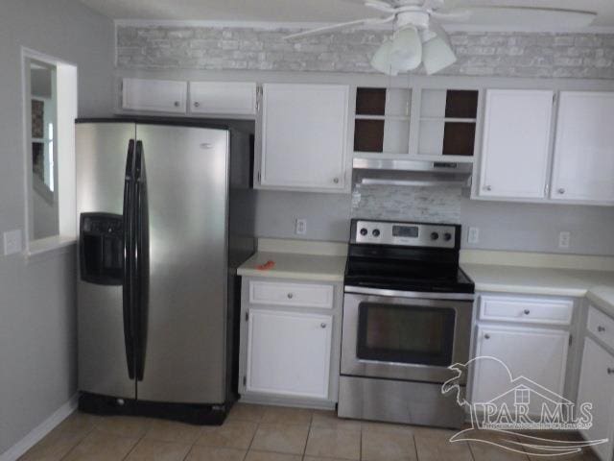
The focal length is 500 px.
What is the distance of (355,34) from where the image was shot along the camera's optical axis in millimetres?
3020

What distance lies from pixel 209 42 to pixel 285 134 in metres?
0.76

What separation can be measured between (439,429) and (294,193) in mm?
1735

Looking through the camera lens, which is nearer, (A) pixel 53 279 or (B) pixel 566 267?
(A) pixel 53 279

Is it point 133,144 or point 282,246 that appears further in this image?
point 282,246

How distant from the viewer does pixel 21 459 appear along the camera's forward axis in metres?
2.44

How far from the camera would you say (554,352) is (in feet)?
9.05

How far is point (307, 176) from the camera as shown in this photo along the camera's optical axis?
3.11 metres

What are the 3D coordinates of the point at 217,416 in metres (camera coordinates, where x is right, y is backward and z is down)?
(-0.51, -2.81, 1.05)

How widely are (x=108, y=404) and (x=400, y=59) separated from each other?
8.06 feet

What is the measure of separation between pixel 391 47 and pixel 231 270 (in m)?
1.62

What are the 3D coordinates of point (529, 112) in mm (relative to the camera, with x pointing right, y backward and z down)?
(1310, -2924, -693)

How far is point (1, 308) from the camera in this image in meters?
2.28

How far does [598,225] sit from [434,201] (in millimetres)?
1069

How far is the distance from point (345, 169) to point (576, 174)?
1363mm

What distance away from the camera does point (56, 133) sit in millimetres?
2891

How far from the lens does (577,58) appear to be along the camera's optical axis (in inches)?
115

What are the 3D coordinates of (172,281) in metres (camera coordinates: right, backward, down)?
(-0.73, -2.69, 0.28)

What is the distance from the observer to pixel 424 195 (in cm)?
330

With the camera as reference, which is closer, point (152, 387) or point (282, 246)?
point (152, 387)

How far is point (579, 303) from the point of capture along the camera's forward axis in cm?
272
